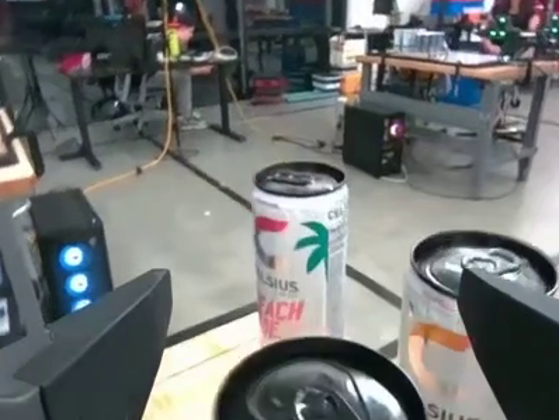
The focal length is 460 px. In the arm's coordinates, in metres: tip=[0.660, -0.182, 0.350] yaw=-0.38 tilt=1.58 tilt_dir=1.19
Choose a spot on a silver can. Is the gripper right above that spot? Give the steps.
Silver can: pixel (318, 409)
Going straight down, the gripper lands at: (326, 388)
Gap right in the picture ≈ -0.003 m
Gap up in the picture ≈ -0.006 m
Picture right, in the arm's axes = (cos(yaw), sin(yaw)) = (cos(-0.38), sin(-0.38)) = (0.929, -0.371)
Picture up, in the arm's axes = (-sin(yaw), cos(yaw)) = (0.371, 0.929)
Move = gap right × picture right + gap up × picture up = -0.003 × (0.929, -0.371) + (-0.006) × (0.371, 0.929) = (-0.005, -0.004) m
Target = tip + move = (0.660, -0.182) + (-0.005, -0.004) = (0.655, -0.186) m
Length of the move = √((-0.005)² + (-0.004)²) = 0.006 m
Lined up (within 0.02 m)? 0.006 < 0.02, so yes
